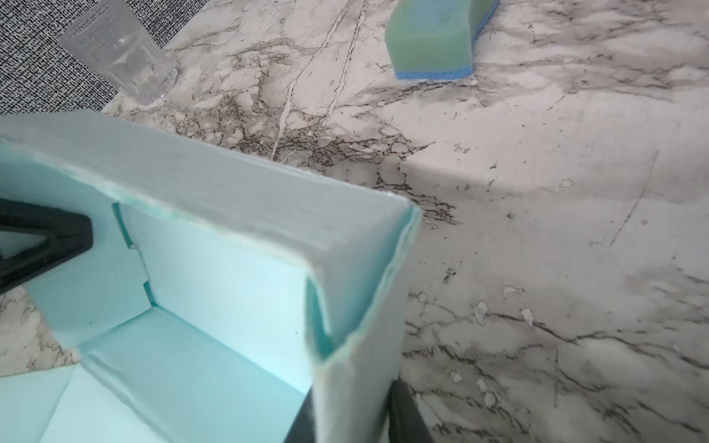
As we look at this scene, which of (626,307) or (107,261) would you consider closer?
(626,307)

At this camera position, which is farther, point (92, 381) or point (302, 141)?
point (302, 141)

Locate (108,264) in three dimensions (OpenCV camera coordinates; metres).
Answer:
(-0.121, 0.020, 0.155)

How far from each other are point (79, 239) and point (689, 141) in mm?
281

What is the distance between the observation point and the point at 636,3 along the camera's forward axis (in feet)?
0.621

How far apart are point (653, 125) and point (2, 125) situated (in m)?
0.277

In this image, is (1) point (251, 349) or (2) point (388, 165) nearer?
(1) point (251, 349)

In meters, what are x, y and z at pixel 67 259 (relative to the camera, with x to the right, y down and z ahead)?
(-0.126, 0.016, 0.138)

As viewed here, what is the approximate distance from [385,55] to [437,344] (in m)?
0.223

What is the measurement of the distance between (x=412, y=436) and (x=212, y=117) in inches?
13.11

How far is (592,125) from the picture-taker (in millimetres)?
162

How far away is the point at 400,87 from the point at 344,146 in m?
0.062

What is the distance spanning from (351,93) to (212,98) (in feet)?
0.590

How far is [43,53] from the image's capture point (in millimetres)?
456

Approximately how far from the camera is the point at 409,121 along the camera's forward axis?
21.4 cm

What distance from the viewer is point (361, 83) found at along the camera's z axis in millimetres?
256

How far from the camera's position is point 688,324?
110 millimetres

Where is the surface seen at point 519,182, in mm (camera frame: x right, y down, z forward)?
(87, -19, 162)

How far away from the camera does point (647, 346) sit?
0.366 feet

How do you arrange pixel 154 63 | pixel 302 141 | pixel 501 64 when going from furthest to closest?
pixel 154 63, pixel 302 141, pixel 501 64

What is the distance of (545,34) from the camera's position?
206 millimetres

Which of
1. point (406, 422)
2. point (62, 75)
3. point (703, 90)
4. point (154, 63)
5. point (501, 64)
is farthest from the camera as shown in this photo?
point (62, 75)

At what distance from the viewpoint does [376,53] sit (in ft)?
0.882
